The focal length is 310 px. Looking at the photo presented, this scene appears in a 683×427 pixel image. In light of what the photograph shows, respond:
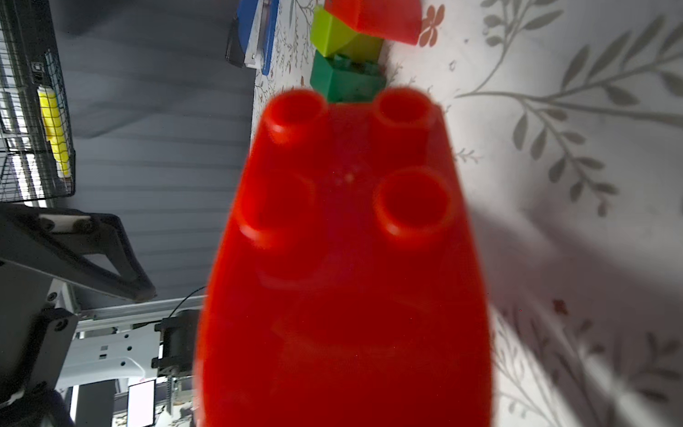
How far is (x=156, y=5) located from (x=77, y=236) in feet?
1.605

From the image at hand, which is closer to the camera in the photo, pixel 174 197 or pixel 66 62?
pixel 66 62

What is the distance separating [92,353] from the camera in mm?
456

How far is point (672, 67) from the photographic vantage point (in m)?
0.058

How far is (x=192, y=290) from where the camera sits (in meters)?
0.905

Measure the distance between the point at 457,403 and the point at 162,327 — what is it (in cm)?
55.1

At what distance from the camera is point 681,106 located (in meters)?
0.058

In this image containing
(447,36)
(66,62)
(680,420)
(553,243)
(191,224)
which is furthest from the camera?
(191,224)

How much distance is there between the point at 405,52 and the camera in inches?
5.74

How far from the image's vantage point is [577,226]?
7.8 cm

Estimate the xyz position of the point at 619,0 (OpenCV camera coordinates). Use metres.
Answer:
(0.066, -0.047, 0.066)

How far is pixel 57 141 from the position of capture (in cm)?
47.0

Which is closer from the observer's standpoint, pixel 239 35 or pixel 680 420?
pixel 680 420

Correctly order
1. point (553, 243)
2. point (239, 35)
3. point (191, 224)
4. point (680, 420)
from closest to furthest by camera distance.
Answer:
1. point (680, 420)
2. point (553, 243)
3. point (239, 35)
4. point (191, 224)

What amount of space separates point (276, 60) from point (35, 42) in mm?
313

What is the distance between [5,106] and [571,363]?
2.188 feet

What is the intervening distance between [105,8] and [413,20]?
60.0 centimetres

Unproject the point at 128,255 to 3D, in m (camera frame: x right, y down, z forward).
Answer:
(-0.131, 0.023, 0.201)

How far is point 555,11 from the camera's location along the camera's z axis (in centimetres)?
7.9

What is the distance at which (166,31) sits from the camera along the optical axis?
0.539m

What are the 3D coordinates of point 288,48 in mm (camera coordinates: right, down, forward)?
(-64, -189, 366)

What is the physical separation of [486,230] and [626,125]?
4.8cm

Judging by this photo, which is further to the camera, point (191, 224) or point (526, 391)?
point (191, 224)
